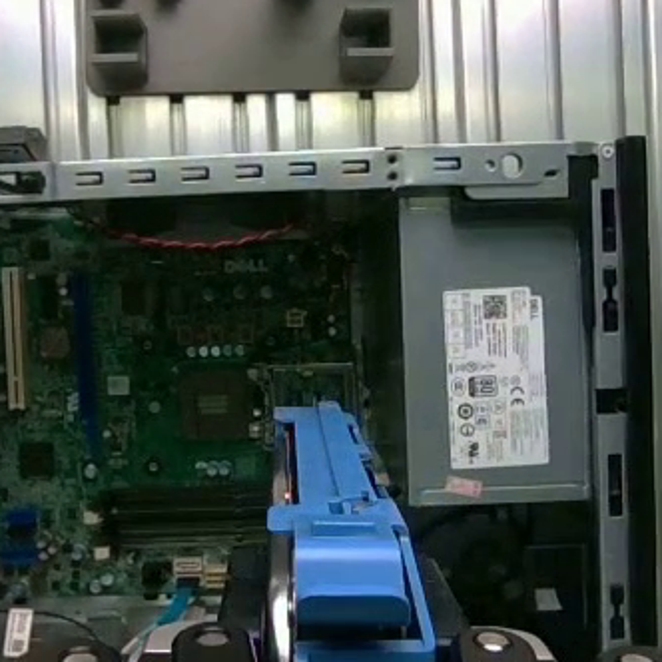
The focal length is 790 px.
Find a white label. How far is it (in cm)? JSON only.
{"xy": [493, 328], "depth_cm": 33.9}
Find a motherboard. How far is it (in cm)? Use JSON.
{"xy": [130, 363], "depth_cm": 48.3}
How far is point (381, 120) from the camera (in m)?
0.49
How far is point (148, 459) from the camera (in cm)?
48.3
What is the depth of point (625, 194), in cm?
32.6
